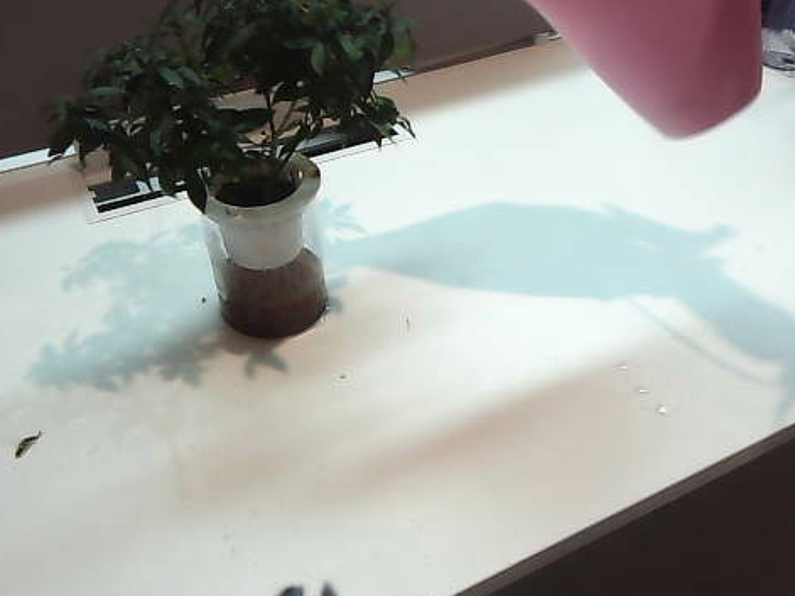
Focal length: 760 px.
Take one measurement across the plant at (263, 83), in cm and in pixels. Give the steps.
Real size: about 22.5 cm
Edges: (106, 50), (397, 111)
Apparent size = sqrt((397 - 106)^2 + (111 - 50)^2) = 297 px
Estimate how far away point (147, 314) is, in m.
0.726
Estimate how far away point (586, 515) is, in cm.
55.8
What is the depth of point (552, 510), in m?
0.561
